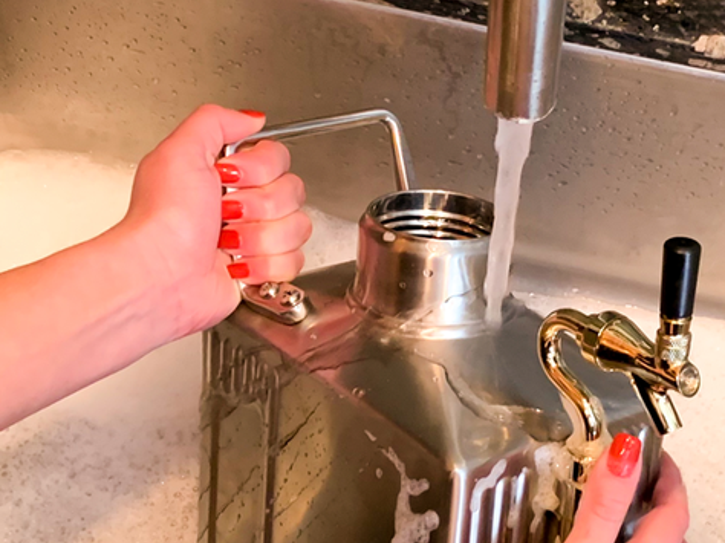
Query: Tell me how wide the growler handle at (406,181) is. Answer in centimeters. Round it.
Result: About 10 centimetres.
